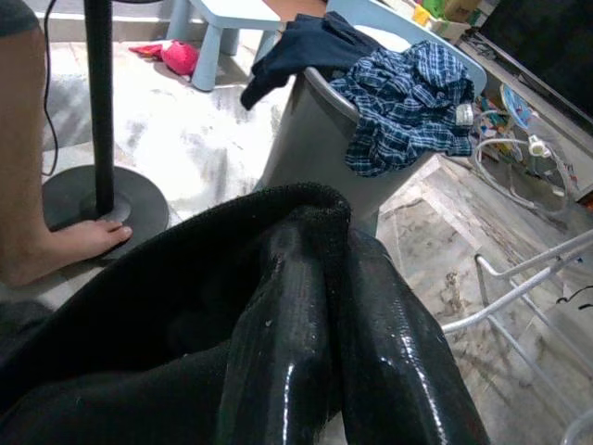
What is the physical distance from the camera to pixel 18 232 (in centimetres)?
65.3

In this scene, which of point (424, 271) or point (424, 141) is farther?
point (424, 271)

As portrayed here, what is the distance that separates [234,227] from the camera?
108mm

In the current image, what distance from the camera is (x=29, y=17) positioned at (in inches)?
18.87

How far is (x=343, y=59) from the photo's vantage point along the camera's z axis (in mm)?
577

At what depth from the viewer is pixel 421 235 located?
4.557 feet

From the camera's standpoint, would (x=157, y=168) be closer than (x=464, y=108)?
No

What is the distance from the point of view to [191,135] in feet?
4.00

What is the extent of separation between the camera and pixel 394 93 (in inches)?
21.63

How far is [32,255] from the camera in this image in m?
0.70

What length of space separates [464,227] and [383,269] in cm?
162.1

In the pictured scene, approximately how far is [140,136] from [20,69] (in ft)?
2.12

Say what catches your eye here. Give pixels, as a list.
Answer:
- cloth [185, 307]

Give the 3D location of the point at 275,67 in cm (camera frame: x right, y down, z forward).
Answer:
(-3.7, -24.1, 58.6)

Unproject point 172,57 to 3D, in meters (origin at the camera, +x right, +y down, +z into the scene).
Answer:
(-0.453, -0.590, 1.346)

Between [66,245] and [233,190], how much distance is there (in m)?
0.49

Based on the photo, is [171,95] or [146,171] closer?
[146,171]

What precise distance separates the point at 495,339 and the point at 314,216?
136.7 centimetres
